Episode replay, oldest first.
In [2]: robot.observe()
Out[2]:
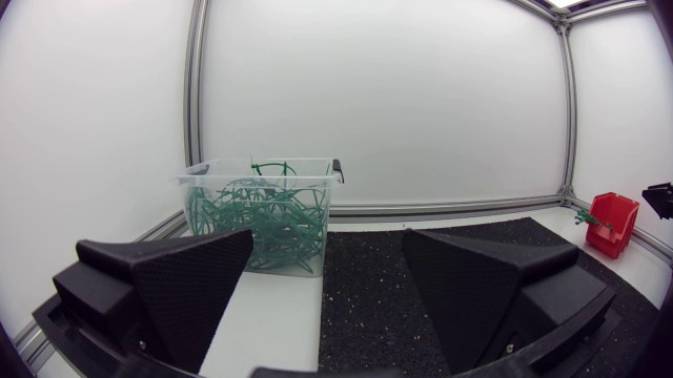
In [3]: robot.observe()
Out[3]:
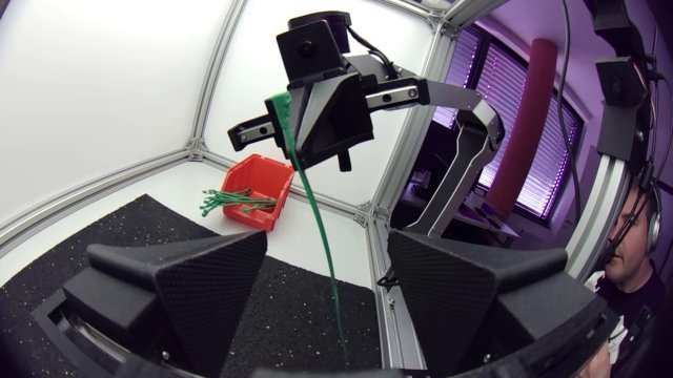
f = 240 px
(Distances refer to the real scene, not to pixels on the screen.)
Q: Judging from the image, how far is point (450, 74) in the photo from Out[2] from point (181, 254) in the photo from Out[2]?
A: 72 cm
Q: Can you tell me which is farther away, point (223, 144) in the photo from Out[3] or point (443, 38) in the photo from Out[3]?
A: point (223, 144) in the photo from Out[3]
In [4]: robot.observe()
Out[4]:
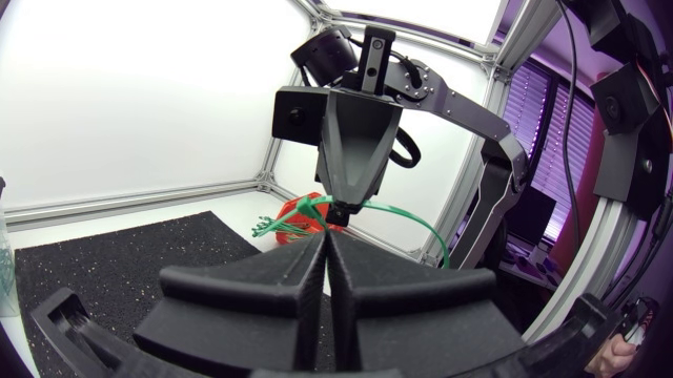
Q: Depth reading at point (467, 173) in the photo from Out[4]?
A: 67 cm
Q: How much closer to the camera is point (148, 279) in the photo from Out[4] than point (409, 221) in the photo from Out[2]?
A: 28 cm
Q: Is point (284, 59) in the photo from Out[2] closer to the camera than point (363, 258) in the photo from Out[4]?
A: no
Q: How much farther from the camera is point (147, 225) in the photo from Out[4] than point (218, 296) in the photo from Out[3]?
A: 38 cm
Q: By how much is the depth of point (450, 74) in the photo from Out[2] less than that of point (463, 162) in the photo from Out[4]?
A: 11 cm
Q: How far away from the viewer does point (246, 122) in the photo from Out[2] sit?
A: 61 cm
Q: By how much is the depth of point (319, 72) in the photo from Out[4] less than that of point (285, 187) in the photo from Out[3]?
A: 34 cm
